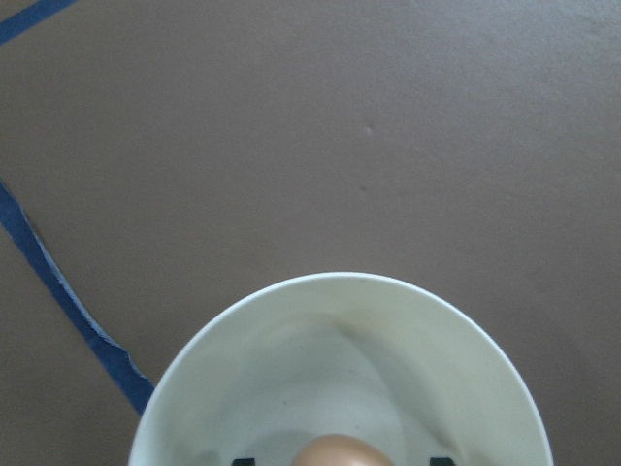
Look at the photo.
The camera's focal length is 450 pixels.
Operator: Given 500 millimeters, is the point at column 402, row 139 nearer the camera than that? Write 1 for yes and 0 for no.
Robot: 1
Operator: Given 110 millimeters, is the point at column 41, row 303 nearer the camera than that? Write 1 for yes and 0 for no.
Robot: 0
Operator: Given 300 millimeters, is the point at column 3, row 250 nearer the camera than that? Write 1 for yes and 0 for no.
Robot: 1
Operator: Given 300 millimeters, is the point at column 618, row 419 nearer the camera than that? Write 1 for yes and 0 for no.
Robot: 1
